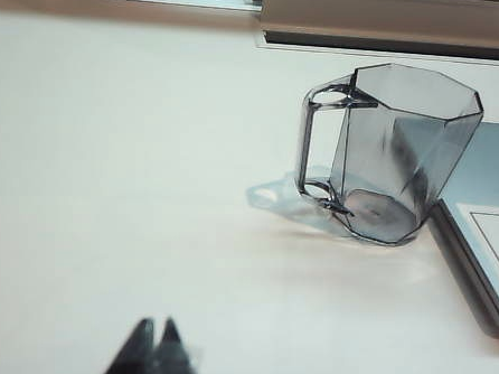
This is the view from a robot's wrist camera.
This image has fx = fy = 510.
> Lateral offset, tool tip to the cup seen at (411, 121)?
Approximately 0.12 m right.
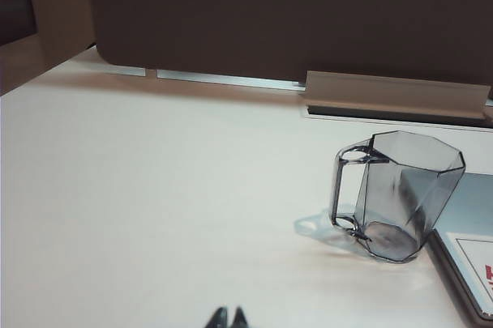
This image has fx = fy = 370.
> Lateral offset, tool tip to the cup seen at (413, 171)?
Approximately 0.12 m right.
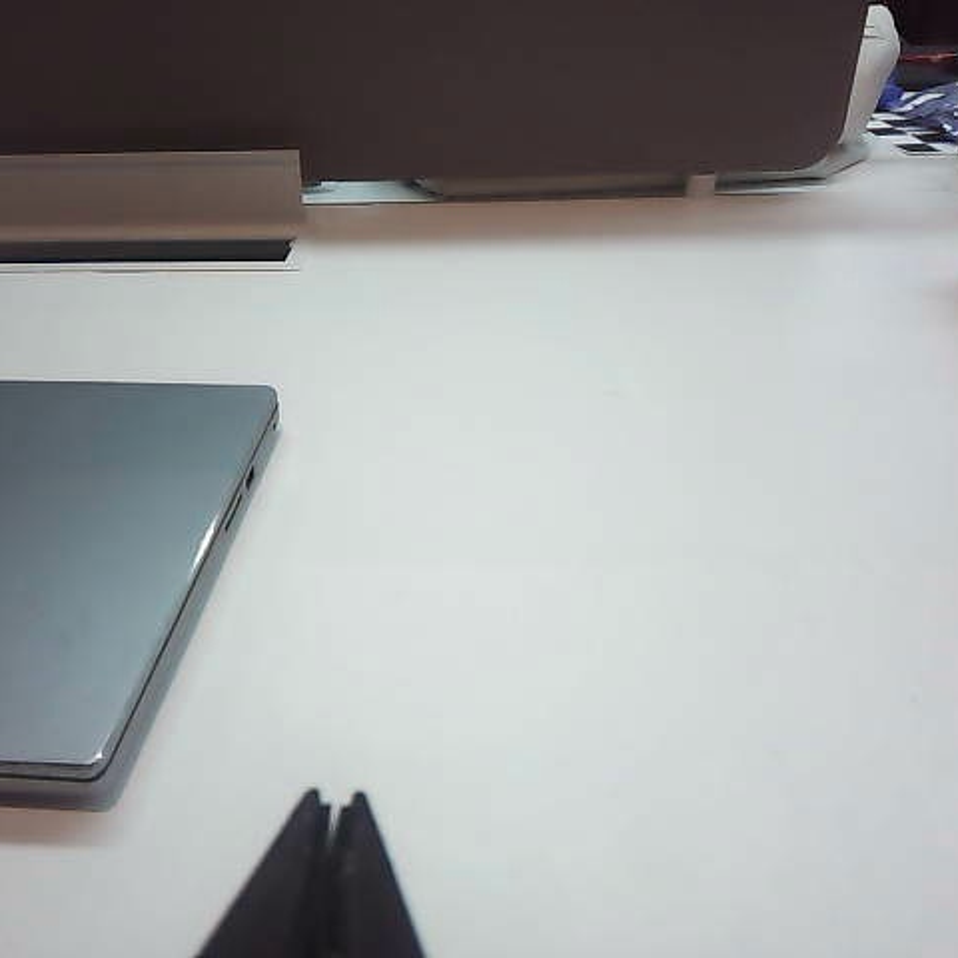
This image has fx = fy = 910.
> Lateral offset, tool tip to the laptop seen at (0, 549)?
Approximately 0.15 m left.
